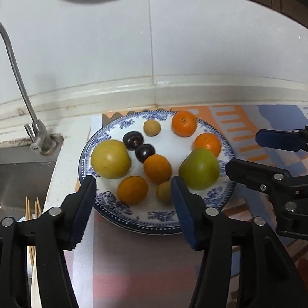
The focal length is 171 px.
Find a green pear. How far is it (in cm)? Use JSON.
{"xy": [199, 168], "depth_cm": 16.4}
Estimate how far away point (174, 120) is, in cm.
26.0
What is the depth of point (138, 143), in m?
0.24
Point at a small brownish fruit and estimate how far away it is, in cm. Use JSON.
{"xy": [164, 191], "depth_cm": 17.7}
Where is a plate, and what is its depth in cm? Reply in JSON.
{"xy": [155, 220], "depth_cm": 16.0}
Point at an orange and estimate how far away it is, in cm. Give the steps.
Position in the image: (132, 189)
Edges: (122, 180), (142, 200)
Span in the image = √((142 − 122)² + (200 − 180)²) = 28 px
True span ≈ 3.1 cm
Depth = focal length × true span / span in the image = 171 × 3.1 / 28 = 18.9 cm
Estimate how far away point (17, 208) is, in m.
0.20
